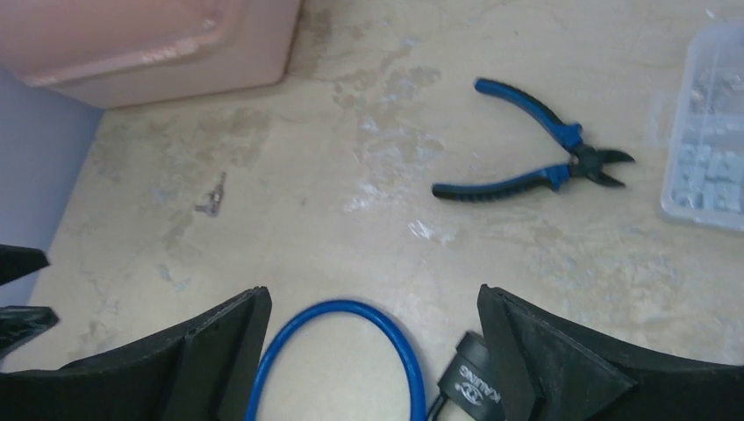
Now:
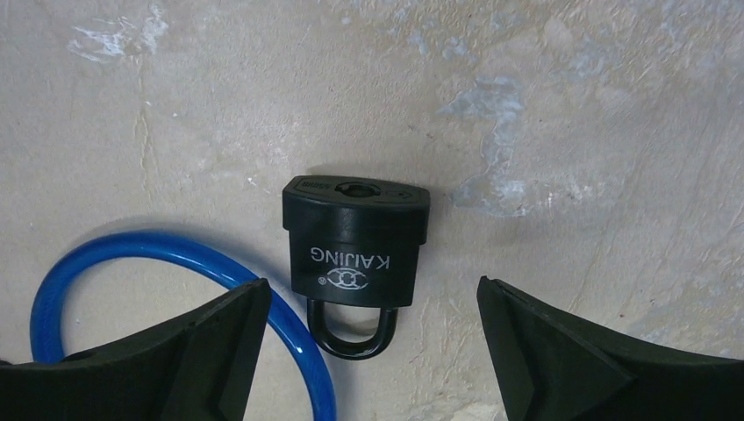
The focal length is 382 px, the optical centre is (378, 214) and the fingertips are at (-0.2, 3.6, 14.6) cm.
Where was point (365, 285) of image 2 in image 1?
[479, 404]
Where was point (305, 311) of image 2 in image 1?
[434, 398]
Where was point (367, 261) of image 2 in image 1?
[487, 389]
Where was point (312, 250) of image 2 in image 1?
[462, 367]
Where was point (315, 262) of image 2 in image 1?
[460, 374]
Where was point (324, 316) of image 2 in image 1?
[443, 407]
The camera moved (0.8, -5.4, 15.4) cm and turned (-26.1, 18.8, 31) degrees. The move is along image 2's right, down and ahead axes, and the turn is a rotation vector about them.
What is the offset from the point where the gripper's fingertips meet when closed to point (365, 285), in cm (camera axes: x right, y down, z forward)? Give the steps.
Match in image 1: (479, 404)
Lens distortion: small
With the camera's turn undone = (479, 404) rotated by (26.1, -18.8, -31) degrees = (381, 182)
Disparity in y = 182 − 285 = -103 px
Pixels from centre = 182 − 214 = -32 px
Depth = (focal length × move down − pixels from centre × move ahead) / disparity = (382 × (-5.4) − (-32) × 15.4) / (-103) = (-2062.8 − (-492.8)) / (-103) = -1570 / (-103) = 15.2 cm
Right of the camera = (x − centre x) × depth / focal length = (365 − 378) × 15.2 / 382 = -0.5 cm
Down from the camera = (y − centre y) × depth / focal length = (285 − 214) × 15.2 / 382 = 2.8 cm
Offset = (right, down, depth) − fingertips = (-0.5, 2.8, 15.2) − (-0.2, 3.6, 14.6) = (-0.3, -0.8, 0.6) cm
Between the fingers? maybe
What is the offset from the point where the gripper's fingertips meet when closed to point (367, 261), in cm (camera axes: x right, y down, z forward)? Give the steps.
Match in image 1: (487, 389)
Lens distortion: small
With the camera's turn undone = (487, 389) rotated by (26.1, -18.8, -31) degrees = (381, 168)
Disparity in y = 168 − 261 = -93 px
Pixels from centre = 168 − 214 = -46 px
Depth = (focal length × move down − pixels from centre × move ahead) / disparity = (382 × (-5.4) − (-46) × 15.4) / (-93) = (-2062.8 − (-708.4)) / (-93) = -1354.4 / (-93) = 14.6 cm
Right of the camera = (x − centre x) × depth / focal length = (367 − 378) × 14.6 / 382 = -0.4 cm
Down from the camera = (y − centre y) × depth / focal length = (261 − 214) × 14.6 / 382 = 1.8 cm
Offset = (right, down, depth) − fingertips = (-0.4, 1.8, 14.6) − (-0.2, 3.6, 14.6) = (-0.2, -1.8, 0.0) cm
Between the fingers? maybe
